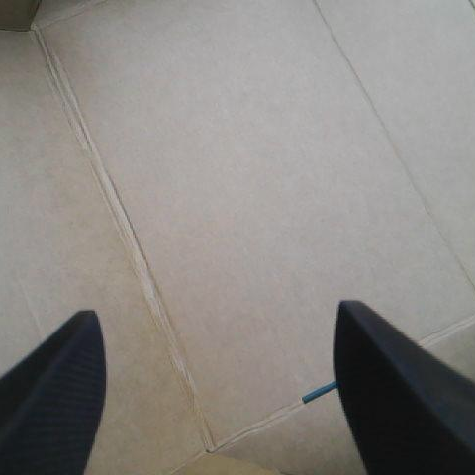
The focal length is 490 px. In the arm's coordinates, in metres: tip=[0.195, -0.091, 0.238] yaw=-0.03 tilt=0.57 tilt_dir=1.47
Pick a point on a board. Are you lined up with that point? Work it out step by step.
Board: at (248, 198)
Going straight down, the gripper lands at: (206, 326)
Error right in the picture ≈ 0.029 m
Error up in the picture ≈ 0.077 m
Picture right, in the arm's axes = (cos(yaw), sin(yaw)) = (cos(-0.03), sin(-0.03)) = (1.000, -0.030)
Picture up, in the arm's axes = (-sin(yaw), cos(yaw)) = (0.030, 1.000)
Move = error right · picture right + error up · picture up = 0.029 · (1.000, -0.030) + 0.077 · (0.030, 1.000) = (0.031, 0.076) m
Goal = tip + move = (0.195, -0.091) + (0.031, 0.076) = (0.226, -0.015) m
Length of the move = √(0.031² + 0.076²) = 0.082 m
Lined up (within 0.02 m)? 0.082 ≥ 0.02, so no
